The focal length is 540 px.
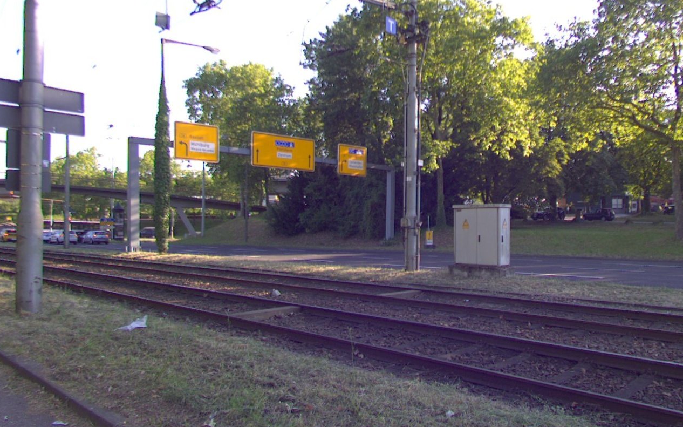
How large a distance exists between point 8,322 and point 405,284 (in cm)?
802

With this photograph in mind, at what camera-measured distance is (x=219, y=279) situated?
15370 millimetres

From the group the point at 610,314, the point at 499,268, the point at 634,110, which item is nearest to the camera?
the point at 610,314

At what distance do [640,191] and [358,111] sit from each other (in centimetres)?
4401

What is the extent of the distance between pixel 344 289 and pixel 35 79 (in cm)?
770

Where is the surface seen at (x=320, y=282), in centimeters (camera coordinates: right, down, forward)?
(-54, 179, 1448)

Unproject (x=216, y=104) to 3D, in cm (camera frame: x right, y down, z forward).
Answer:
(-1421, -1212, 6418)

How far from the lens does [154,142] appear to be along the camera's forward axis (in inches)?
1153

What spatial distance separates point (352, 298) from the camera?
11370mm

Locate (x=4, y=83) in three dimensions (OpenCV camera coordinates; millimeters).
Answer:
(-5097, -1925, 8866)

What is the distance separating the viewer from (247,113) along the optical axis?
5407 cm

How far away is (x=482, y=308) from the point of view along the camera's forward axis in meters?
9.99

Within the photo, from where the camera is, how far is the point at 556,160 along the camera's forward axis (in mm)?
40790

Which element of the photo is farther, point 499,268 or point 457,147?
point 457,147

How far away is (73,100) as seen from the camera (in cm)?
959

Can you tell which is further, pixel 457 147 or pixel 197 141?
pixel 457 147

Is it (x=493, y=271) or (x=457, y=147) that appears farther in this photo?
(x=457, y=147)

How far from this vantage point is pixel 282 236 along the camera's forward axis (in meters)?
51.1

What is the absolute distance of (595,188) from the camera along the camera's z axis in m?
51.4

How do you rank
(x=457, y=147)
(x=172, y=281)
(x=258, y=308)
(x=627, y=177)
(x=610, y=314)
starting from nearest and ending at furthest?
(x=610, y=314)
(x=258, y=308)
(x=172, y=281)
(x=457, y=147)
(x=627, y=177)

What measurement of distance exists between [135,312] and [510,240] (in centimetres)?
828

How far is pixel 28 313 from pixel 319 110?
4133cm

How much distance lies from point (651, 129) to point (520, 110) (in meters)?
7.30
